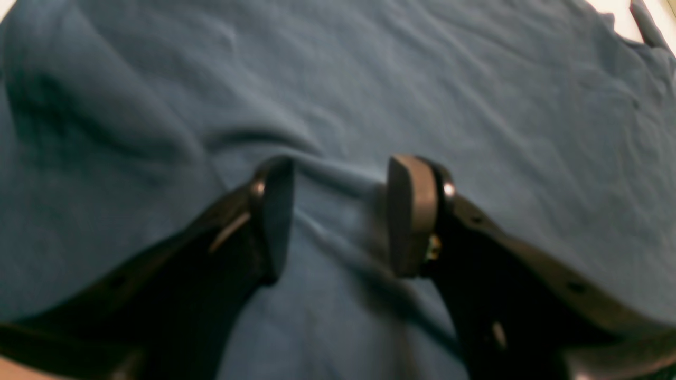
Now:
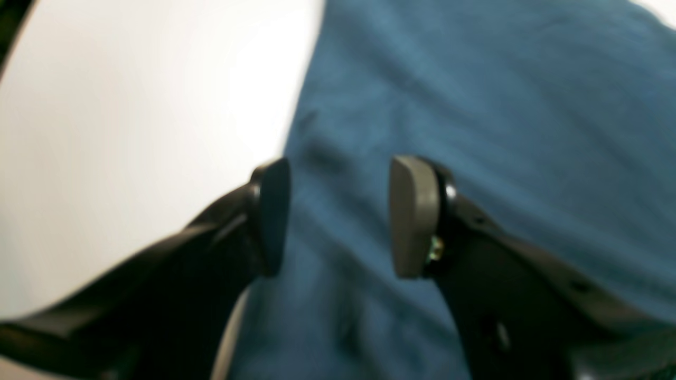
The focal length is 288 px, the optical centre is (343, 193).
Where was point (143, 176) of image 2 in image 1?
out of view
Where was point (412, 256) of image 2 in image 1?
on the gripper
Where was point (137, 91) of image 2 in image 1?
out of view
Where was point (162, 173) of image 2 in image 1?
out of view
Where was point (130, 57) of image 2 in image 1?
out of view
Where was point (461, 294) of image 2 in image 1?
on the gripper
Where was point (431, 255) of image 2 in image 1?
on the gripper
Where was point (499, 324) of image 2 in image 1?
on the gripper
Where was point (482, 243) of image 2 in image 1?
on the gripper
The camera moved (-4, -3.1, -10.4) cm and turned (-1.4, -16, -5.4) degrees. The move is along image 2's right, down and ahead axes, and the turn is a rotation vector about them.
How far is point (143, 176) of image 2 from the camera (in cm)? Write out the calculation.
Match in image 1: out of view, so can't triangulate
Depth by eye ≈ 20.4 cm
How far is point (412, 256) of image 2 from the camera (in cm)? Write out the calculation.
Match in image 1: it moves with the camera, so can't triangulate
Depth by eye ≈ 9.2 cm
